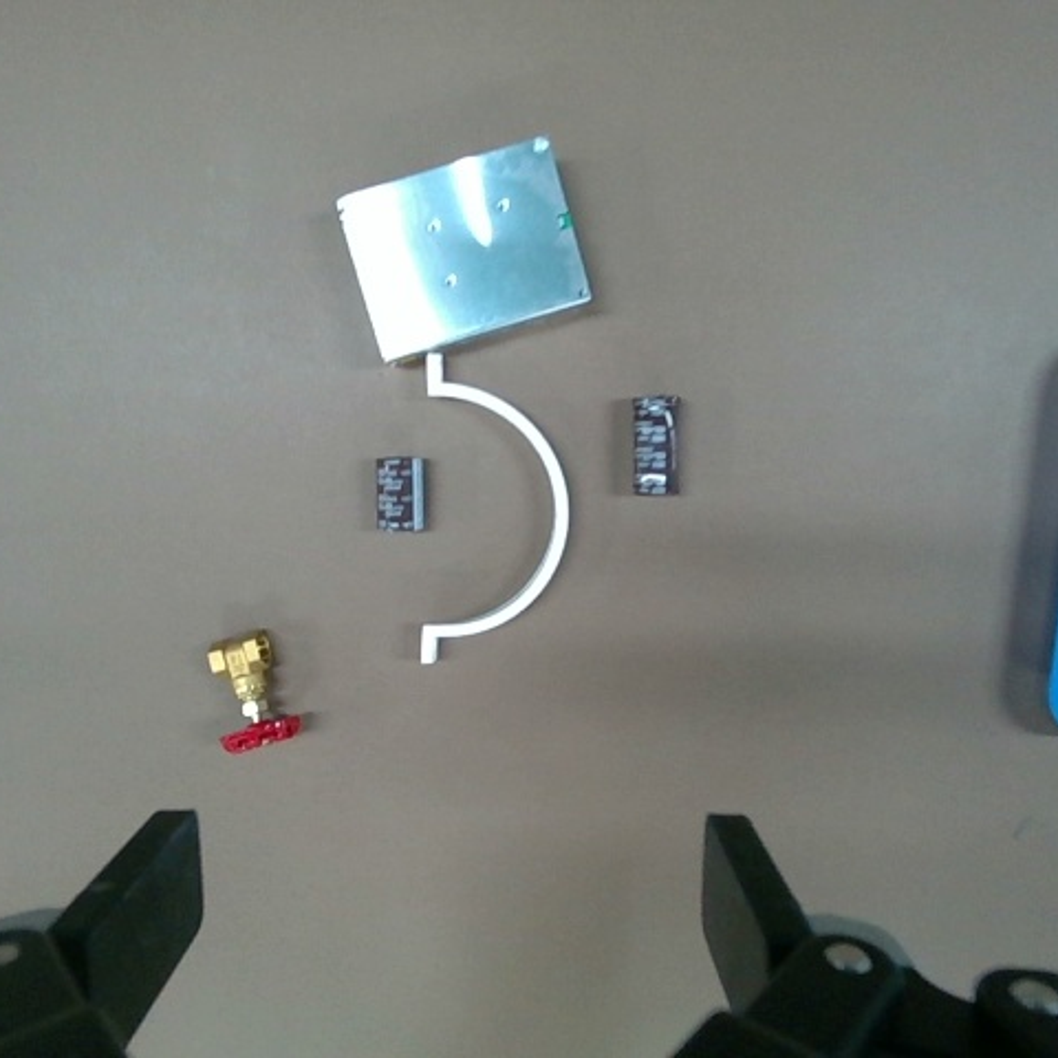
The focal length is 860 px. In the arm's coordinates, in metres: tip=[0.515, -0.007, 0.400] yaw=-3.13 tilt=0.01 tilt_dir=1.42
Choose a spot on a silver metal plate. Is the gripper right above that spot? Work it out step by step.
Silver metal plate: at (466, 252)
Going straight down, the gripper lands at: (491, 571)
Gap right in the image: about -0.011 m
Gap up in the image: about 0.198 m
Image right, in the arm's axes = (cos(yaw), sin(yaw)) = (cos(-3.13), sin(-3.13)) = (-1.000, -0.012)
Image up, in the arm's axes = (-sin(yaw), cos(yaw)) = (0.012, -1.000)
Move = gap right * image right + gap up * image up = -0.011 * (-1.000, -0.012) + 0.198 * (0.012, -1.000) = (0.013, -0.198) m
New position = tip + move = (0.515, -0.007) + (0.013, -0.198) = (0.528, -0.205) m
Length of the move = sqrt(0.013^2 + (-0.198)^2) = 0.198 m
Lined up (within 0.02 m)? 0.198 >= 0.02, so no
